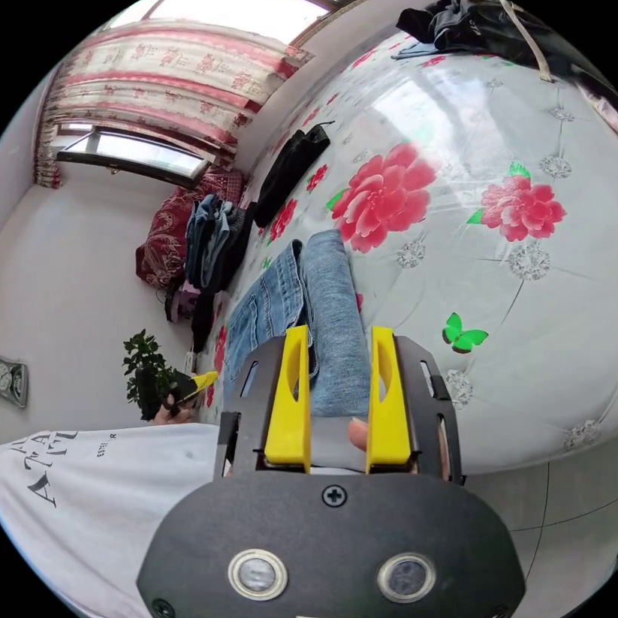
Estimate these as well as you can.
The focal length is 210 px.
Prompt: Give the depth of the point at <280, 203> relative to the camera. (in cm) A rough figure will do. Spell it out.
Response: sixty-four centimetres

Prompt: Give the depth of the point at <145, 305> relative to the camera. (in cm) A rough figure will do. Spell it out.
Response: one hundred thirty-five centimetres

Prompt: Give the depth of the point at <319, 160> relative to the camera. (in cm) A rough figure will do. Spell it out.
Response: fifty-one centimetres

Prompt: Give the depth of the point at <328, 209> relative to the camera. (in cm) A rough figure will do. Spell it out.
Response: thirty-eight centimetres

